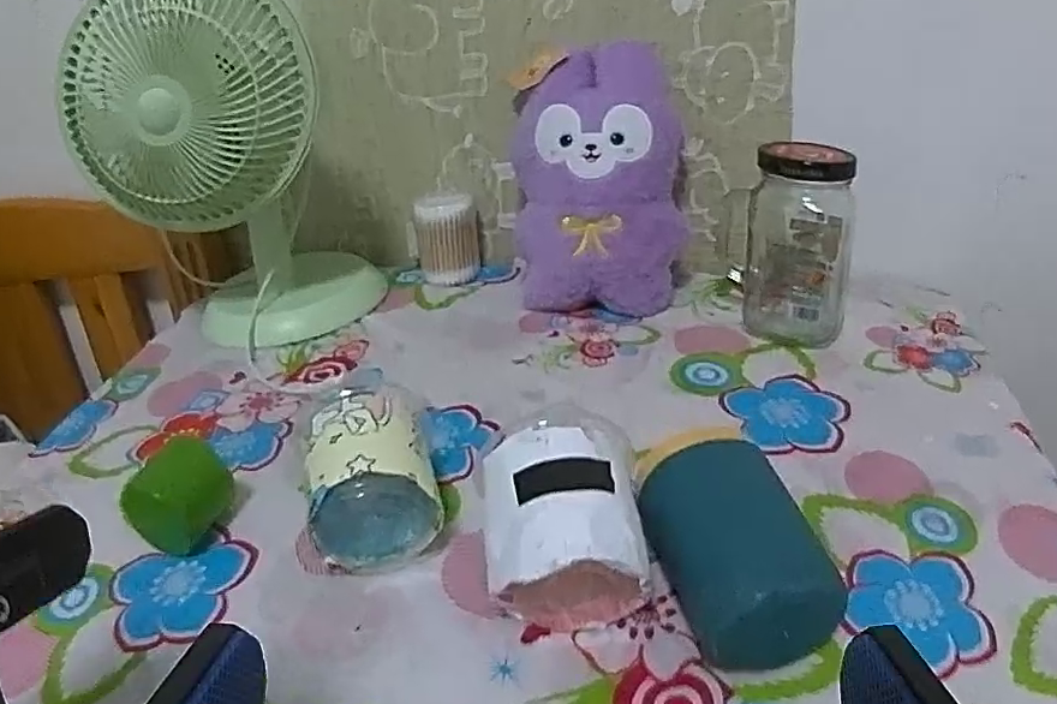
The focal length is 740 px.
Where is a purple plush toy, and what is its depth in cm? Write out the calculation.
Location: (599, 136)
Opposite edges: (521, 184), (675, 176)
Apparent span = sqrt((675 - 521)^2 + (184 - 176)^2) = 154 px
Physical span ≈ 12.2 cm
Distance = focal length * physical span / apparent span = 740 * 12.2 / 154 = 58.6 cm
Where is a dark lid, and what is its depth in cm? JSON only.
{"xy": [806, 162], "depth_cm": 46.2}
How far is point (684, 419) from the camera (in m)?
0.458
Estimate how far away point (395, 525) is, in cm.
34.3
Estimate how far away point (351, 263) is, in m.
0.668
